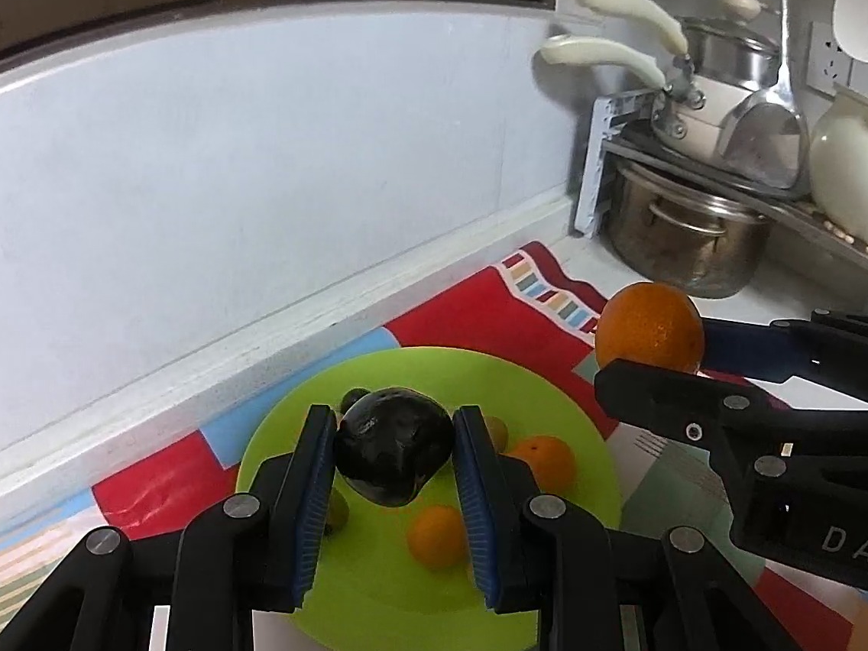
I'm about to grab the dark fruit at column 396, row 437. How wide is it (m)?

0.025 m

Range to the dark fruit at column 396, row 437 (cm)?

10.4 cm

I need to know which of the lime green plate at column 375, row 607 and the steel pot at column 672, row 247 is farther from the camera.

the steel pot

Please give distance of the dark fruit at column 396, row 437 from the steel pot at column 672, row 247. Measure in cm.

42.0 cm

